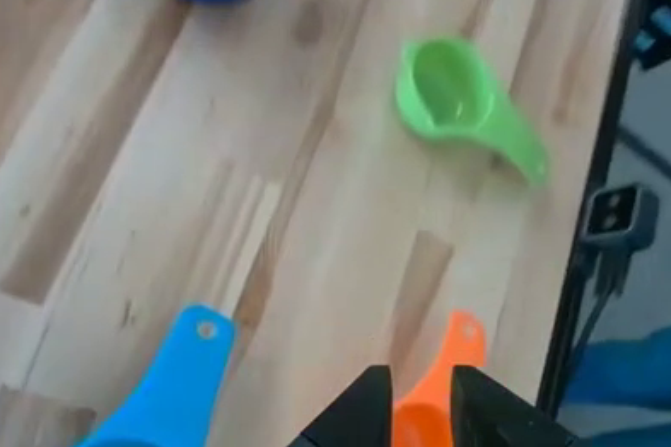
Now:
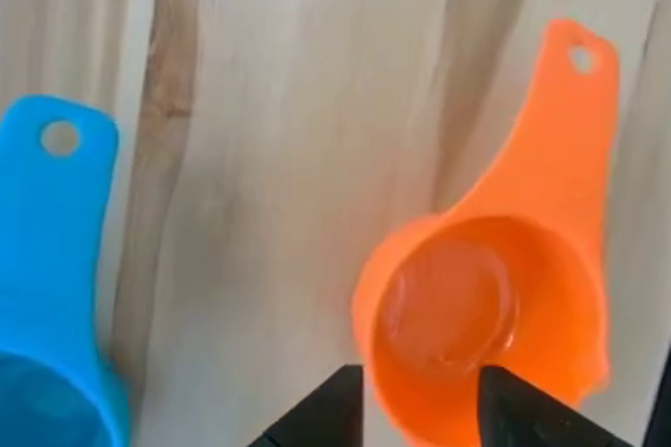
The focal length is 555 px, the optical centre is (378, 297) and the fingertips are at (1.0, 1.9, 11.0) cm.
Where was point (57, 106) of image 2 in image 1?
[206, 313]
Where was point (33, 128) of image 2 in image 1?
[194, 324]
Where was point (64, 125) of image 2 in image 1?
[208, 323]
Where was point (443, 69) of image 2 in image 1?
[393, 324]
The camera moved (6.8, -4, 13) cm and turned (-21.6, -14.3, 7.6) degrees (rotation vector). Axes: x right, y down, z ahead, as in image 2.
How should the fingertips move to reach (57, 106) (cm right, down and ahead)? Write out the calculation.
In image 1: (206, 313)
Lens distortion: small
With the camera's turn undone = (206, 313) rotated by (21.6, 14.3, -7.6) degrees = (335, 114)
Disparity in x = 335 - 57 = 278 px
Pixels from centre = 335 - 378 = -43 px
Depth = (focal length * move right - pixels from centre * move ahead) / disparity = (555 * 6.8 - (-43) * 13) / 278 = (3774 - (-559)) / 278 = 4333 / 278 = 15.6 cm
Right of the camera = (x - centre x) * depth / focal length = (57 - 378) * 15.6 / 555 = -9.0 cm
Down from the camera = (y - centre y) * depth / focal length = (106 - 297) * 15.6 / 555 = -5.4 cm
Offset = (right, down, depth) - fingertips = (-9.0, -5.4, 15.6) - (1.0, 1.9, 11.0) = (-10.0, -7.3, 4.6) cm
Would closing now pinch that exact spot? no
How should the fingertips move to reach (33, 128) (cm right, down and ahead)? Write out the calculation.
In image 1: (194, 324)
Lens distortion: small
With the camera's turn undone = (194, 324) rotated by (21.6, 14.3, -7.6) degrees = (326, 127)
Disparity in x = 326 - 33 = 293 px
Pixels from centre = 326 - 378 = -52 px
Depth = (focal length * move right - pixels from centre * move ahead) / disparity = (555 * 6.8 - (-52) * 13) / 293 = (3774 - (-676)) / 293 = 4450 / 293 = 15.2 cm
Right of the camera ≈ -9.6 cm
Down from the camera ≈ -4.7 cm
Offset = (right, down, depth) - fingertips = (-9.6, -4.7, 15.2) - (1.0, 1.9, 11.0) = (-10.6, -6.6, 4.2) cm
Would closing now pinch that exact spot? no
